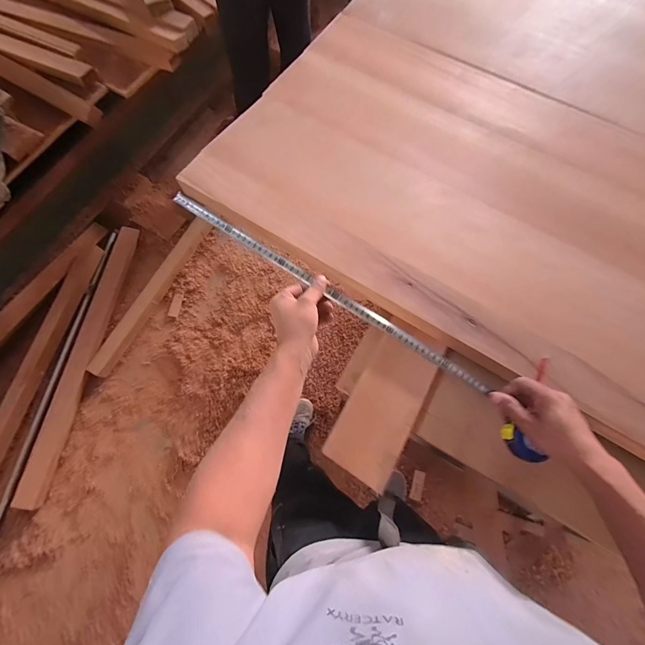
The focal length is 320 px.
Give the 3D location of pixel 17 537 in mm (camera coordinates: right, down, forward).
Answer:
(-1159, 816, 1209)

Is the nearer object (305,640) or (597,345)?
(305,640)

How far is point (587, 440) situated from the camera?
15.97 inches

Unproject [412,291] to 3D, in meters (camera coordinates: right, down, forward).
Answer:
(0.187, -0.065, 0.667)

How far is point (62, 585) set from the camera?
46.17 inches

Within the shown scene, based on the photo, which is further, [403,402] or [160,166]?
[160,166]

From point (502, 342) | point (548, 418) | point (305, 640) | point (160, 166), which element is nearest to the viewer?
point (305, 640)

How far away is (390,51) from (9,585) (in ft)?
7.129

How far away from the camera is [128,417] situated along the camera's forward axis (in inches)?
55.19

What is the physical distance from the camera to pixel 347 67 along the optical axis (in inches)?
33.96

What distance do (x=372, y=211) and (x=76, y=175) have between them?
1.494 m

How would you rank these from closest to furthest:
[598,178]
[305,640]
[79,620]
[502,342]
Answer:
[305,640] < [502,342] < [598,178] < [79,620]

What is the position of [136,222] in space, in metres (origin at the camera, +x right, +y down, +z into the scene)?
(-0.974, -0.525, 1.651)

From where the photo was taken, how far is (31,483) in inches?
50.45

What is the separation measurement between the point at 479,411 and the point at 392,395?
0.187m

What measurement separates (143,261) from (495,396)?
1681 millimetres

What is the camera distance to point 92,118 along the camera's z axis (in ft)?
4.033

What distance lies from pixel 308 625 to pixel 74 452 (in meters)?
1.564

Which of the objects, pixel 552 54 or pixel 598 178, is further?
pixel 552 54

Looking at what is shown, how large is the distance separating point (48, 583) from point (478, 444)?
5.208 ft

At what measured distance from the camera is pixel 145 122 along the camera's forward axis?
1570 mm

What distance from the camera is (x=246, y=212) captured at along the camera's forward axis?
0.739 m

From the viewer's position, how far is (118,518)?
1.272 metres
